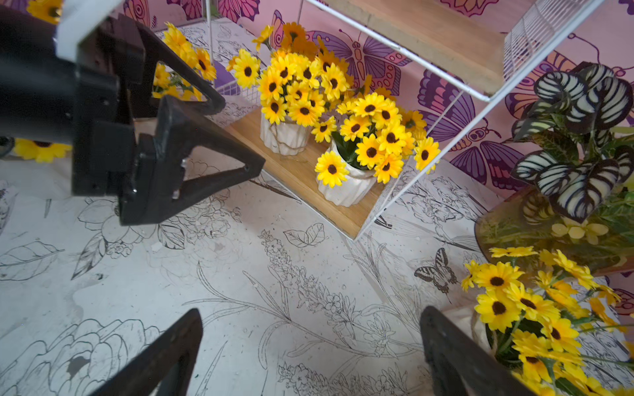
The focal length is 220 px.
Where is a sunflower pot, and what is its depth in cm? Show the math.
Position in the image: (285, 138)
Endpoints: (260, 130), (306, 144)
Apparent size = sqrt((306 - 260)^2 + (144 - 130)^2) = 48 px
Physical size ≈ 8.1 cm
Depth = focal length * physical size / apparent size = 220 * 8.1 / 48 = 37.1 cm
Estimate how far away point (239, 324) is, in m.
0.255
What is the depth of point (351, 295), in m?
0.309
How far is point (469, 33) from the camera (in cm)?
22.4
